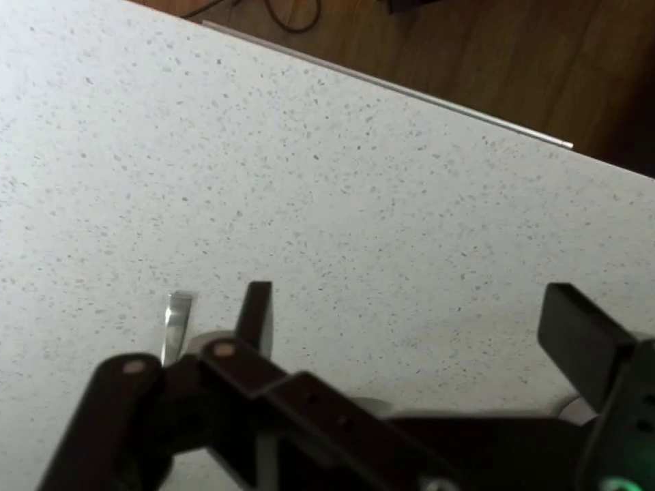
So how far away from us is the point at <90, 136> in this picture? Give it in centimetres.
34.9 centimeters
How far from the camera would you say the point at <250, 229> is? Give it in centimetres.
37.4 centimeters
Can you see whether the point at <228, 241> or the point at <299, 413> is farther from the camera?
the point at <228, 241>
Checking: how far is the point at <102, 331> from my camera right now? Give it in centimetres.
38.9 centimeters
